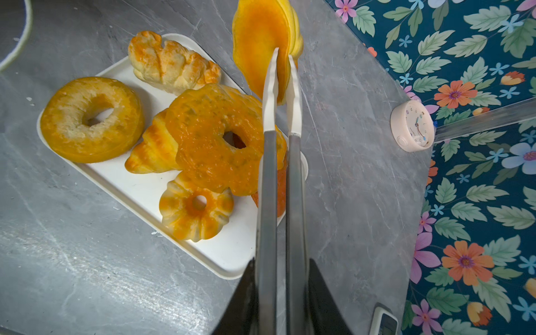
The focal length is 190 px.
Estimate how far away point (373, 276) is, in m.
0.378
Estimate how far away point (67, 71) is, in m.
0.234
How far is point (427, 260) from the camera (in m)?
0.472
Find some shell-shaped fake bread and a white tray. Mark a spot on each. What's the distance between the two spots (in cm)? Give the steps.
Shell-shaped fake bread: pixel (194, 221), depth ≈ 22.3 cm
White tray: pixel (224, 253), depth ≈ 27.0 cm
Difference across the image ≈ 6.0 cm
Depth difference = 27.0 - 22.3 = 4.7 cm
Distance = sqrt(difference across the image^2 + depth difference^2) = sqrt(6.0^2 + 4.7^2) = 7.6 cm
